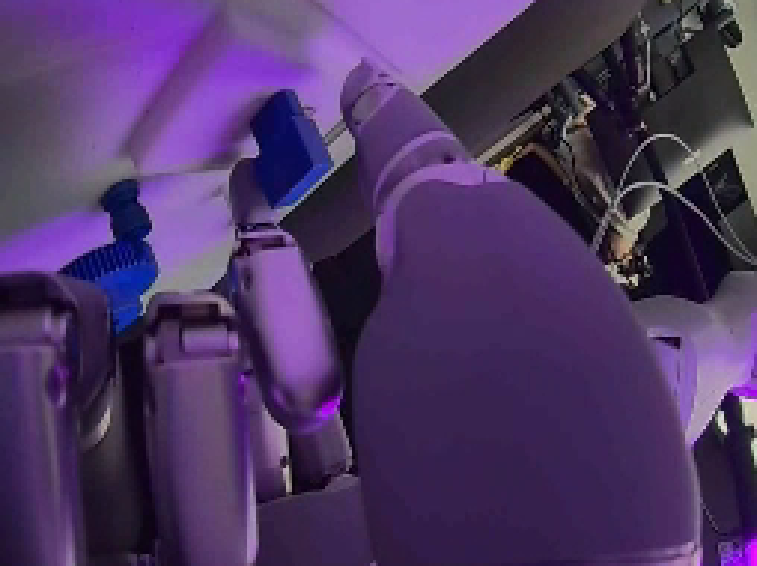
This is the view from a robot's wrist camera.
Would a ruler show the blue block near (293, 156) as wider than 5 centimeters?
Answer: nope
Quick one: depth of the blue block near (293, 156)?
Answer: 0.12 meters from the camera.
